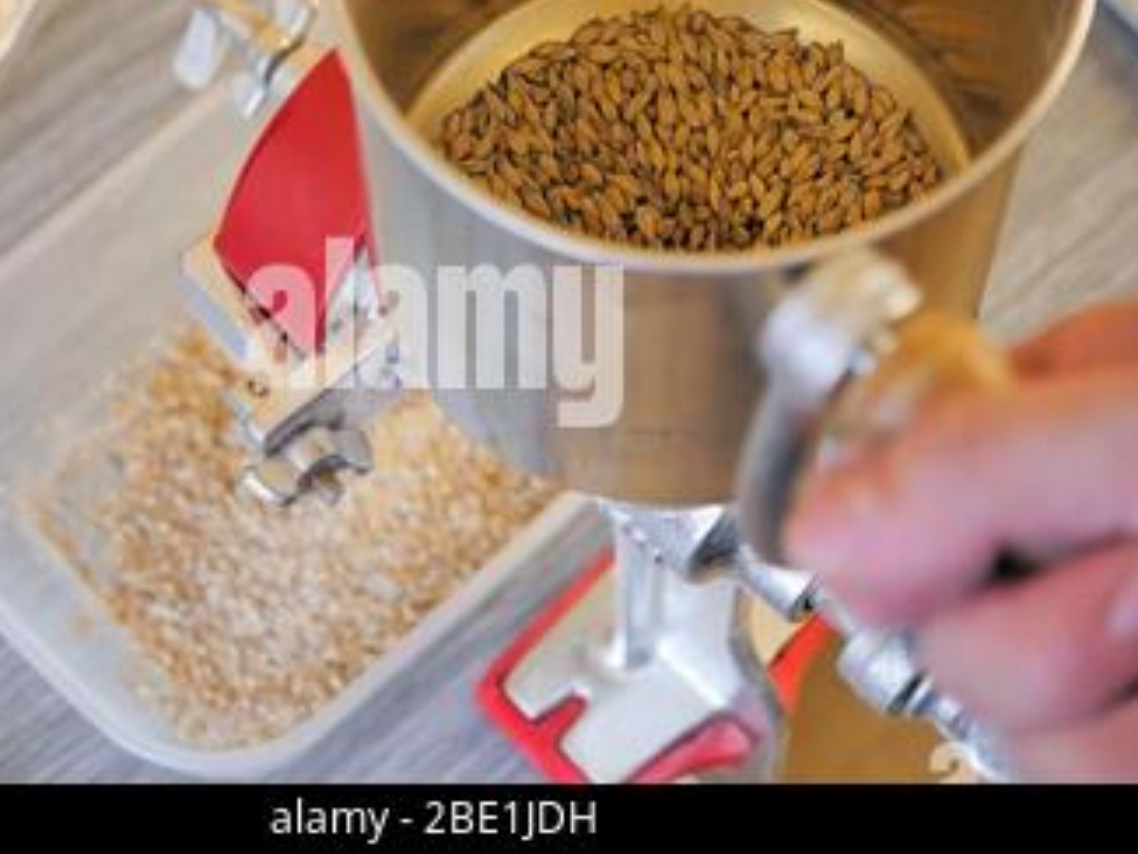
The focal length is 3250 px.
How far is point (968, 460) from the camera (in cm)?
56.1
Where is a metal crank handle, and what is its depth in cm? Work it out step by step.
Pixel: (852, 407)
Edges: (845, 260), (887, 708)
Apparent size = √((887 - 845)² + (708 - 260)²) = 450 px
Actual size ≈ 8.2 cm
Distance = focal length × actual size / apparent size = 3250 × 8.2 / 450 = 59.2 cm
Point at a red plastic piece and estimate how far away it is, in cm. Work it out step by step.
Pixel: (565, 715)
Edges: (481, 705), (800, 698)
Apparent size = √((800 - 481)² + (705 - 698)²) = 319 px
Actual size ≈ 8.6 cm
Distance = focal length × actual size / apparent size = 3250 × 8.6 / 319 = 87.6 cm
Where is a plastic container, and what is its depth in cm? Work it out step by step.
Pixel: (47, 400)
Edges: (40, 232), (187, 771)
Apparent size = √((187 - 40)² + (771 - 232)²) = 559 px
Actual size ≈ 16.4 cm
Distance = focal length × actual size / apparent size = 3250 × 16.4 / 559 = 95.3 cm
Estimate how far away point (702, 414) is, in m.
0.654
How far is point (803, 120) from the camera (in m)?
0.704
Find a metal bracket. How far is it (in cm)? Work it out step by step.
Pixel: (653, 656)
Edges: (607, 782), (705, 512)
Apparent size = √((705 - 607)² + (782 - 512)²) = 287 px
Actual size ≈ 7.8 cm
Distance = focal length × actual size / apparent size = 3250 × 7.8 / 287 = 88.3 cm
